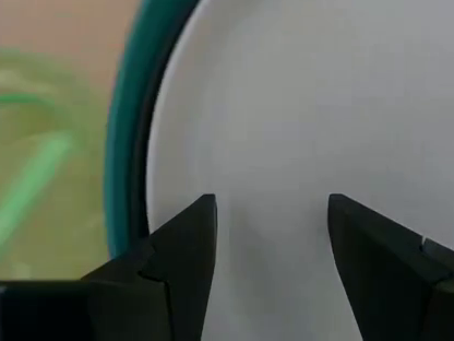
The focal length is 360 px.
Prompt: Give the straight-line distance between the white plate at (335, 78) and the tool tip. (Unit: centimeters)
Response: Distance is 5 cm.

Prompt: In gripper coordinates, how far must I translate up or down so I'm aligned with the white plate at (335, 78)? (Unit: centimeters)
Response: It's 3 cm up.

